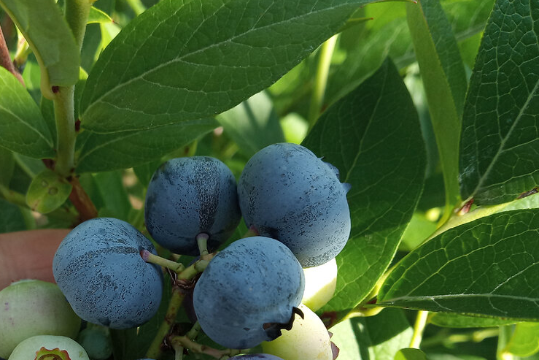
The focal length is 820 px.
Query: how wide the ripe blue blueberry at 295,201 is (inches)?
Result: 0.7 inches
